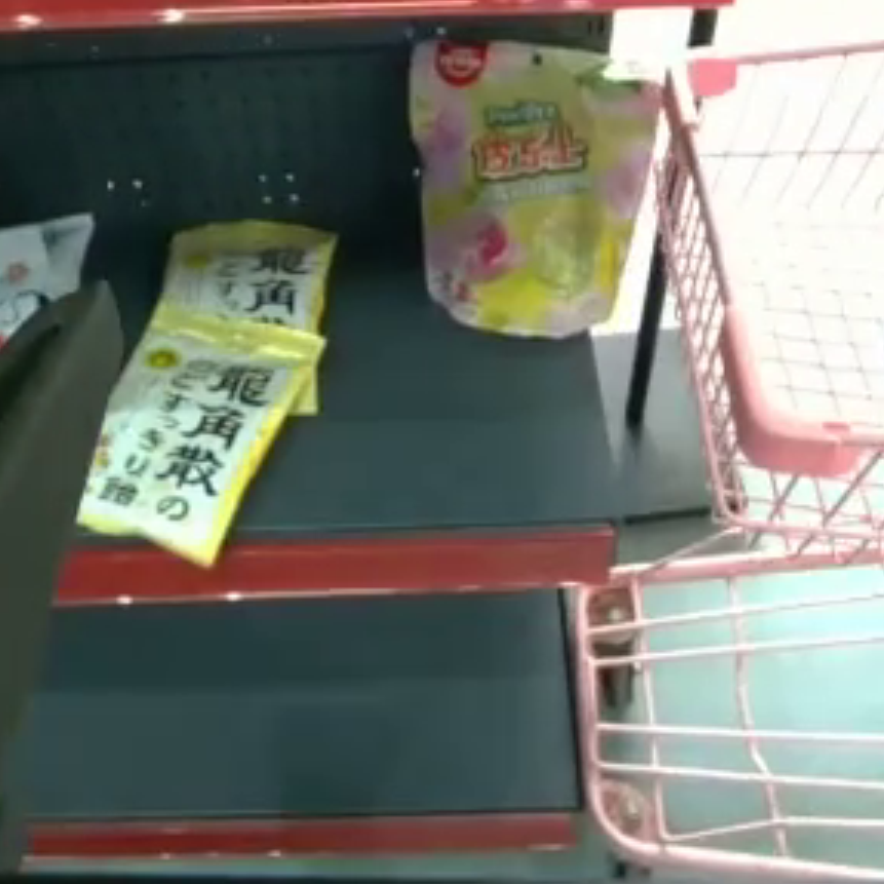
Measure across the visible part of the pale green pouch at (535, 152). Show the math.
Physical size ≈ 20.8 cm
Endpoints: (535, 44), (535, 337)
Apparent size = 337 - 44 = 293 px
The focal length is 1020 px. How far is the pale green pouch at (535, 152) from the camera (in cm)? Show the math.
Depth = focal length · physical size / apparent size = 1020 · 20.8 / 293 = 72.4 cm
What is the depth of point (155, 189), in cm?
81.6
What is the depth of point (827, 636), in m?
1.08
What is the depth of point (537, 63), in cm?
68.9
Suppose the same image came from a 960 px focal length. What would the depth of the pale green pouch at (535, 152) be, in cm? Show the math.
Depth = focal length · physical size / apparent size = 960 · 20.8 / 293 = 68.2 cm
